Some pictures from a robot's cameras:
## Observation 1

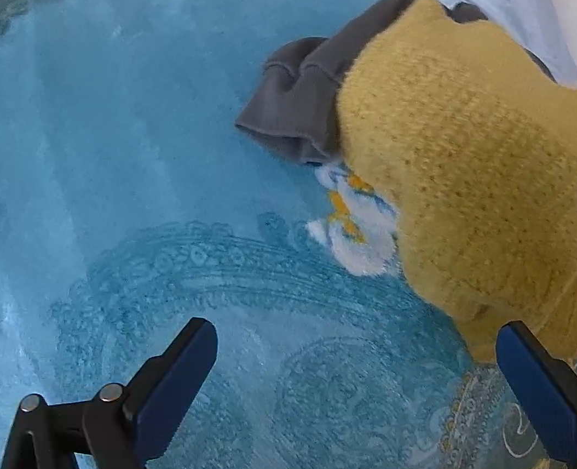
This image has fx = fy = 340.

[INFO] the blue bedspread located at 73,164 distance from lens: 18.9 cm
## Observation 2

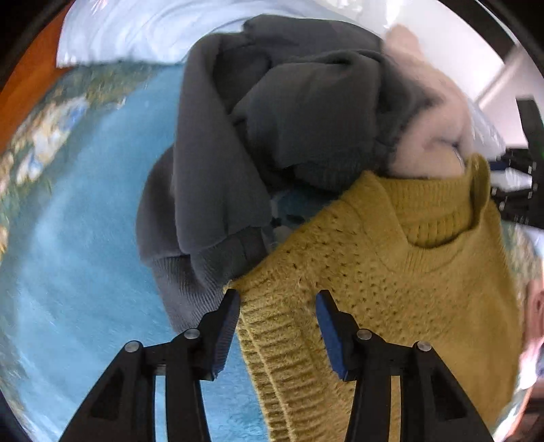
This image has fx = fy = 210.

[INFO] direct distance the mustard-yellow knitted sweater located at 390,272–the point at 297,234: 6.9 cm
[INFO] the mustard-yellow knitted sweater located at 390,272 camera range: 12.2 cm
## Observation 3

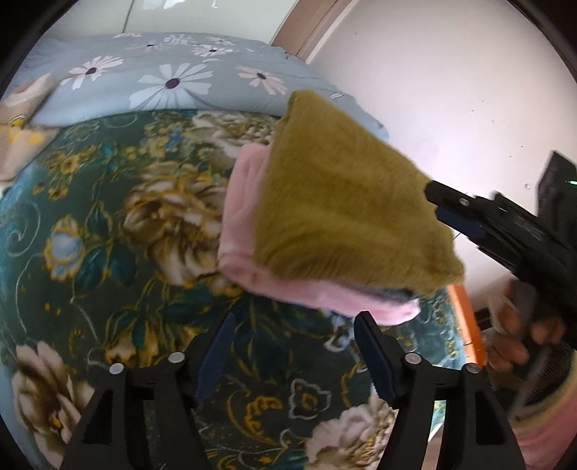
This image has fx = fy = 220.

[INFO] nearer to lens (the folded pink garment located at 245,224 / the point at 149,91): the folded pink garment located at 245,224
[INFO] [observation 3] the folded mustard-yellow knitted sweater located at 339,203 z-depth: 14.8 cm
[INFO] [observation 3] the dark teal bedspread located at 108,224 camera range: 19.8 cm
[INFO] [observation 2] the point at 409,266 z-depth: 12.5 cm
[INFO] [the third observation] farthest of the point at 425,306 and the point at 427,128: the point at 427,128
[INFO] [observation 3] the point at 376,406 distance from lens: 24.1 cm
